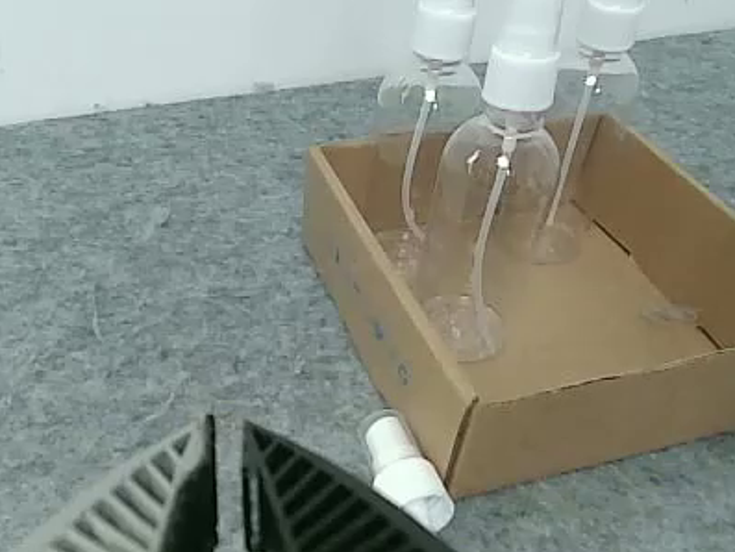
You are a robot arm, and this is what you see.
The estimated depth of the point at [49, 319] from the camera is 35.6 centimetres.
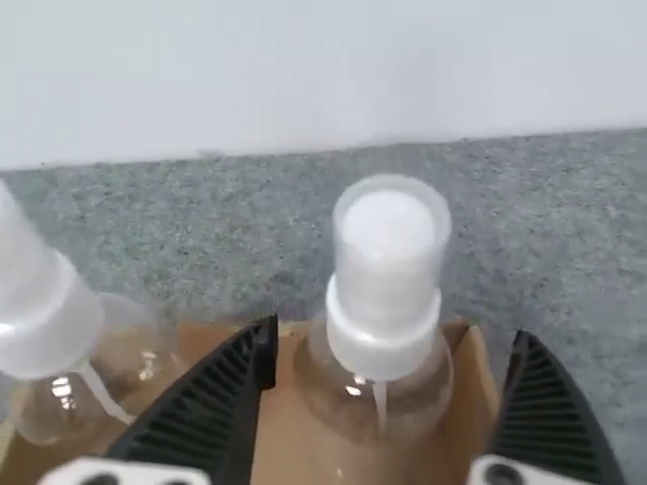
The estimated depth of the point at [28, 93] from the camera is 27.9 centimetres.
